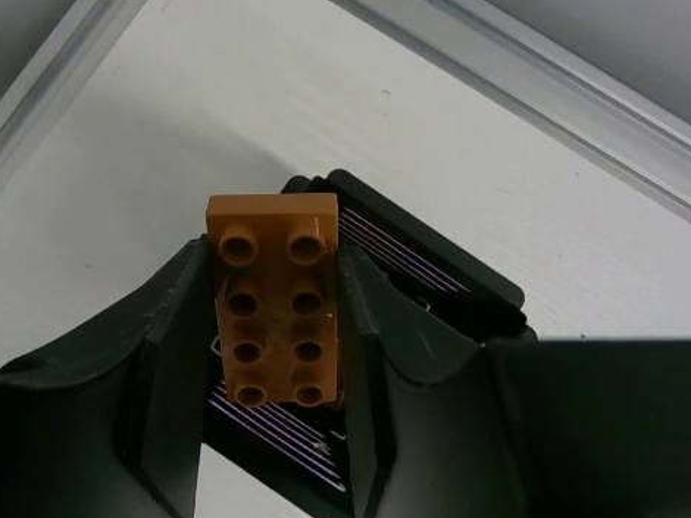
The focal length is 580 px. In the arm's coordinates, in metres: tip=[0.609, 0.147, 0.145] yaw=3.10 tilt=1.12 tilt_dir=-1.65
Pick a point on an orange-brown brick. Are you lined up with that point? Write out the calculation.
Orange-brown brick: at (272, 242)
Spot straight below the gripper: (276, 256)
Gap right in the image ≈ -0.001 m
Gap up in the image ≈ 0.002 m
Image right, in the arm's axes = (cos(yaw), sin(yaw)) = (cos(3.10), sin(3.10)) = (-0.999, 0.042)
Image up, in the arm's axes = (-sin(yaw), cos(yaw)) = (-0.042, -0.999)
Move = gap right × image right + gap up × image up = -0.001 × (-0.999, 0.042) + 0.002 × (-0.042, -0.999) = (0.001, -0.002) m
Target = tip + move = (0.609, 0.147) + (0.001, -0.002) = (0.610, 0.145) m
Distance to move = √(0.001² + (-0.002)²) = 0.002 m
Lined up (within 0.02 m)? 0.002 < 0.02, so yes
